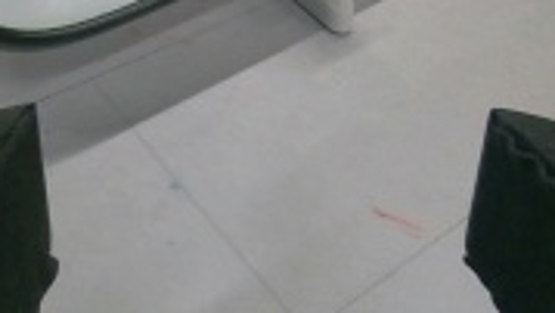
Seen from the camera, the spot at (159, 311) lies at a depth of 14.7 cm.
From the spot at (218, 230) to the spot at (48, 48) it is 5.8 cm.
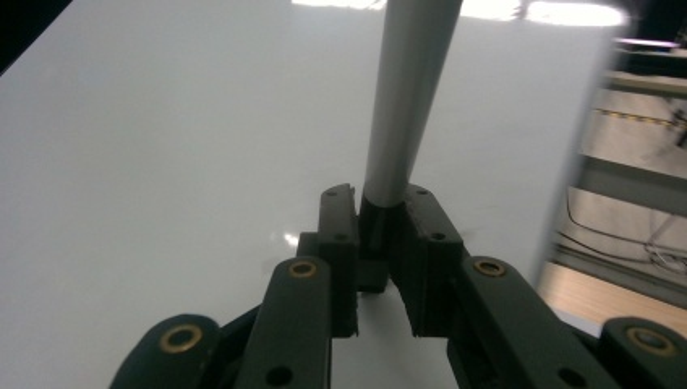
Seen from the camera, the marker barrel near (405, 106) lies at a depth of 6.7 cm.
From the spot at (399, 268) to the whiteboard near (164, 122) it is 16.0 cm.
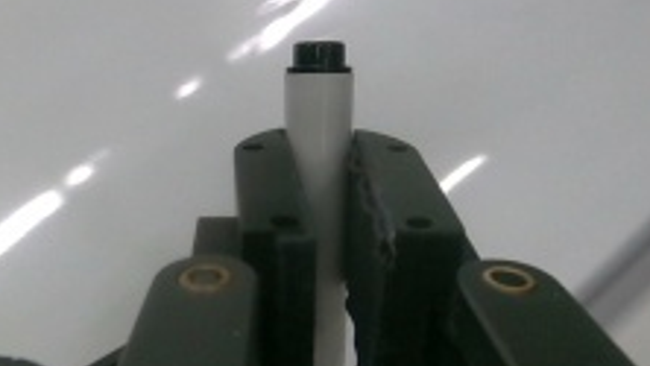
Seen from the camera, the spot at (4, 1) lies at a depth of 16.0 cm.
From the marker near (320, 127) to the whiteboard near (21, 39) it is 9.6 cm.
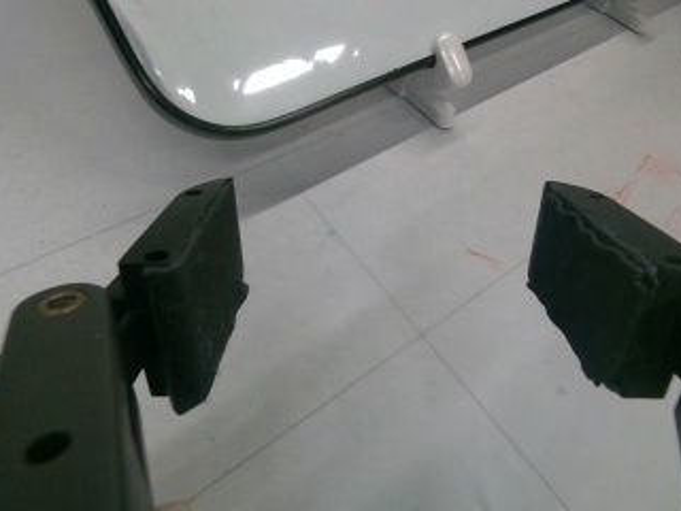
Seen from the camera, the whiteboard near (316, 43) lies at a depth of 16.2 cm.
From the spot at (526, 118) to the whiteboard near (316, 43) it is 11.5 cm.
